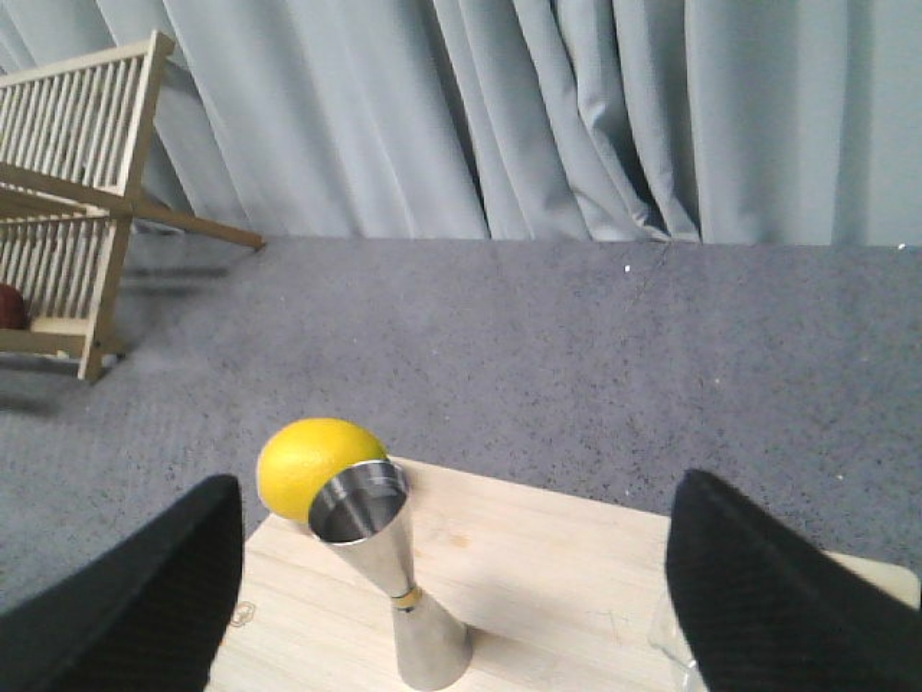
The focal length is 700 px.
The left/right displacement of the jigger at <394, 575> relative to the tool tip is 3.0 cm left.
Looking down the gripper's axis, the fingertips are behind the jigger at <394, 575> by 15.4 cm.
